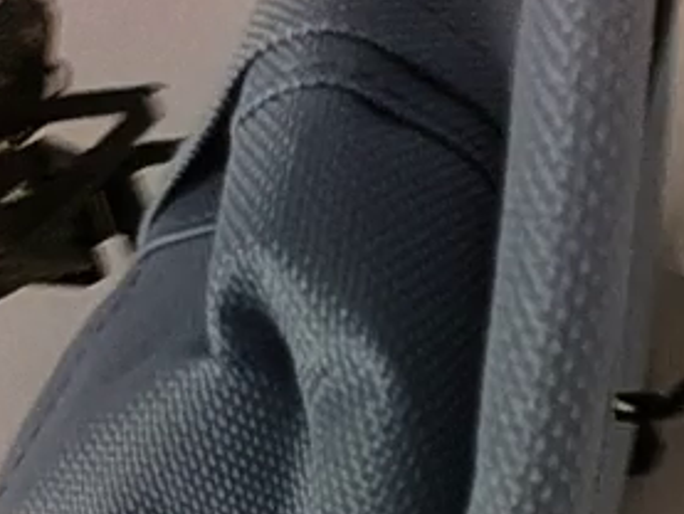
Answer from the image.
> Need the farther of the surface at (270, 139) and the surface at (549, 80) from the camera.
The surface at (270, 139).
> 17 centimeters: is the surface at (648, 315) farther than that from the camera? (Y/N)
Y.
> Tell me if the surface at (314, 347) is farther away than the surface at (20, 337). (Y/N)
N.
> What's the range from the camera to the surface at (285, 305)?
8.2 centimeters.
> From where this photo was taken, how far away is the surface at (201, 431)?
8.6 centimeters.
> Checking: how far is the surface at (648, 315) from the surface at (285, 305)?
30.1 centimeters.
